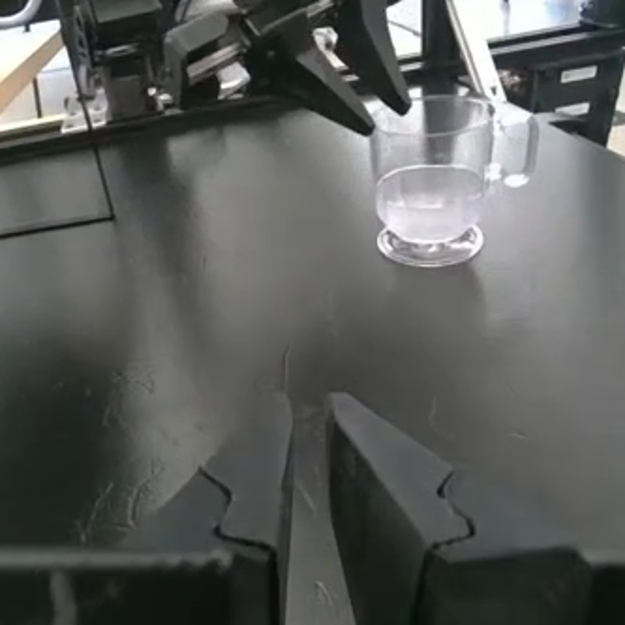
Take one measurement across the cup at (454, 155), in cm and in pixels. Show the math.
True span: about 9.9 cm
Opposite edges: (454, 96), (454, 263)
Span in the image = 263 - 96 = 167 px
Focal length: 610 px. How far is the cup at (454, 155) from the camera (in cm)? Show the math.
Depth = focal length * true span / span in the image = 610 * 9.9 / 167 = 36.2 cm
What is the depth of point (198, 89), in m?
0.365
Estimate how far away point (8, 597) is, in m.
0.036
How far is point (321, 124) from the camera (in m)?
0.610
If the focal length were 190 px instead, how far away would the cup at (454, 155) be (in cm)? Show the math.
Depth = focal length * true span / span in the image = 190 * 9.9 / 167 = 11.3 cm
